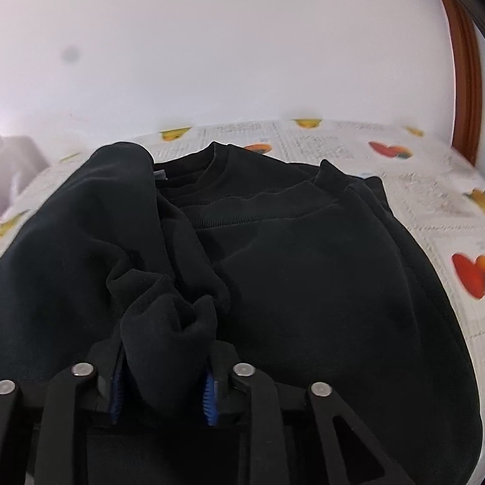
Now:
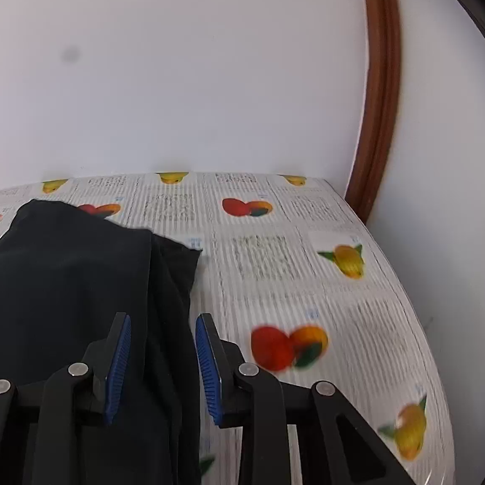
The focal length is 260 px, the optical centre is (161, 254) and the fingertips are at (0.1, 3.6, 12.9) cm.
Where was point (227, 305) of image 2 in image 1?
[424, 232]
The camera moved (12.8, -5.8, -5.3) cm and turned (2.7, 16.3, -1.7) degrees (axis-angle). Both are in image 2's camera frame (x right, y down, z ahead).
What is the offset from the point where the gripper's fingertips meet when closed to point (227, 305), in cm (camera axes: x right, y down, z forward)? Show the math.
Same point in image 1: (424, 232)
Lens distortion: too large to triangulate
Depth by eye ~ 26.2 cm
Right of the camera ~ 6.9 cm
Down from the camera ~ 5.4 cm
From the fingertips = (right, down, depth) - fingertips = (6.9, 5.4, 26.2) - (0.1, 3.6, 12.9) = (6.8, 1.8, 13.3) cm
Would the fingertips close on that exact spot? no
